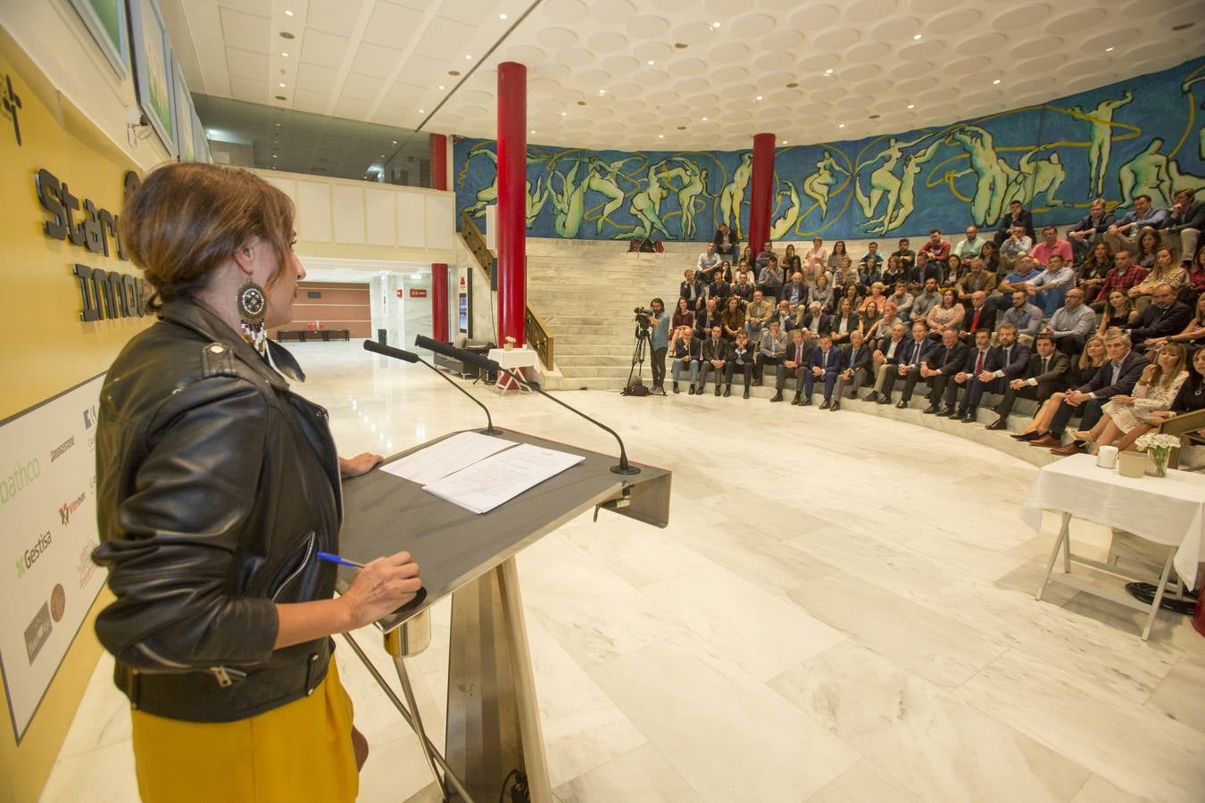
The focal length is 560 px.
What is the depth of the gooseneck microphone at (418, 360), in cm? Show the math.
Opposite edges: (365, 339), (501, 432)
Real size across the line of sight ≈ 35.5 cm
Size in the image = sqrt((501 - 365)^2 + (432 - 339)^2) = 165 px
Distance from the camera = focal length * real size / size in the image = 560 * 35.5 / 165 = 120.5 cm
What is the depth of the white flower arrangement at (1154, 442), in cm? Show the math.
Opposite edges: (1134, 443), (1180, 441)
Real size across the line of sight ≈ 21.7 cm
Size in the image = sqrt((1180 - 1134)^2 + (443 - 441)^2) = 46 px
Distance from the camera = focal length * real size / size in the image = 560 * 21.7 / 46 = 264.2 cm
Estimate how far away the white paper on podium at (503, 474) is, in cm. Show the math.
Opposite edges: (424, 488), (583, 457)
Real size across the line of sight ≈ 33.1 cm
Size in the image = sqrt((583 - 424)^2 + (488 - 457)^2) = 162 px
Distance from the camera = focal length * real size / size in the image = 560 * 33.1 / 162 = 114.4 cm
